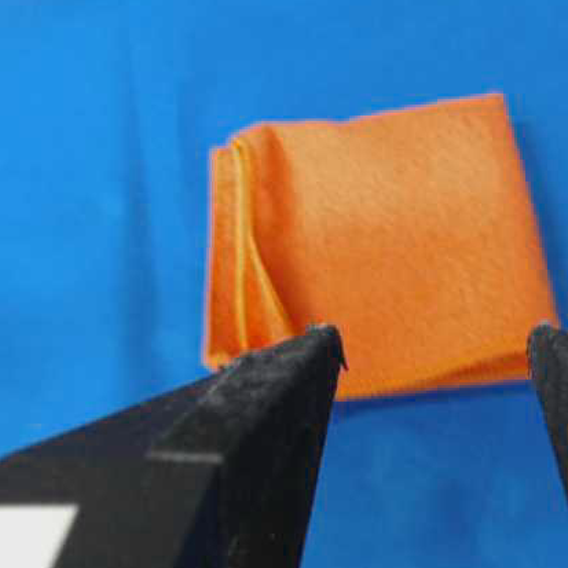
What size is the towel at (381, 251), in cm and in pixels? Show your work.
Actual span ~ 13.8 cm
Opposite edges: (208, 273), (537, 232)
Apparent span = sqrt((537 - 208)**2 + (273 - 232)**2) = 332 px
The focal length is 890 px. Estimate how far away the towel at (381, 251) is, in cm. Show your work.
Distance from the camera = focal length * actual span / apparent span = 890 * 13.8 / 332 = 37.0 cm
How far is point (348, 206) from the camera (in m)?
0.381
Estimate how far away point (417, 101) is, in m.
0.441
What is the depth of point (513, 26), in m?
0.467
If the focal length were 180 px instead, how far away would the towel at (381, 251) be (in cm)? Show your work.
Distance from the camera = focal length * actual span / apparent span = 180 * 13.8 / 332 = 7.5 cm
